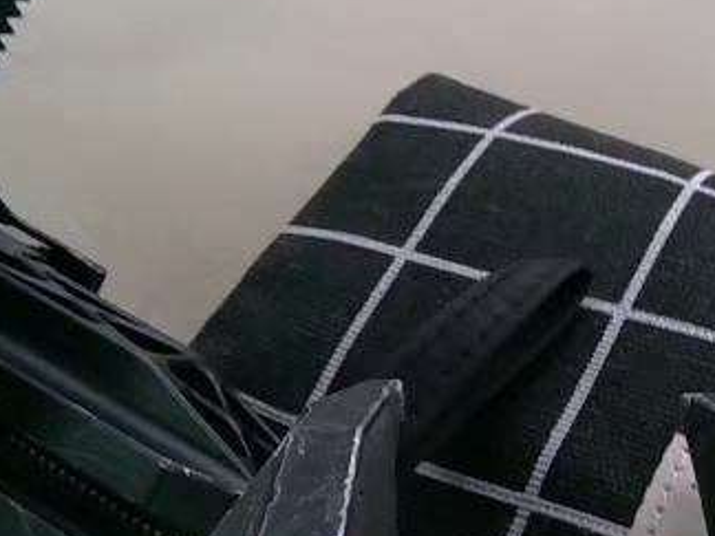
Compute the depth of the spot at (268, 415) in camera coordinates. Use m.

0.162 meters

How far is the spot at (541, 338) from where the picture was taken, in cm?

14.5 centimeters

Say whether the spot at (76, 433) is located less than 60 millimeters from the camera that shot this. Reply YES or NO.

NO

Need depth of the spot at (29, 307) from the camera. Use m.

0.127 meters

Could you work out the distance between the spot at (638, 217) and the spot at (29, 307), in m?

0.110 meters

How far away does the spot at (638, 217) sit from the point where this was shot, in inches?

6.6 inches

